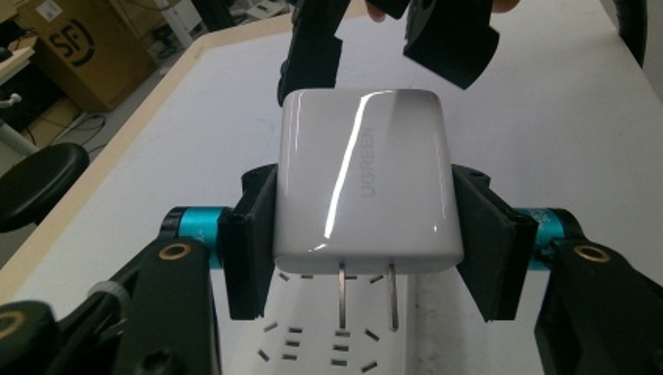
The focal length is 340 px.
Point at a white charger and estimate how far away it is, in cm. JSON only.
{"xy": [363, 180], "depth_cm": 9.2}
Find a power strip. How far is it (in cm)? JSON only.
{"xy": [329, 344], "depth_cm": 16.0}
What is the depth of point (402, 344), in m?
0.151
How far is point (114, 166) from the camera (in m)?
0.394
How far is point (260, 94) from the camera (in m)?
0.402
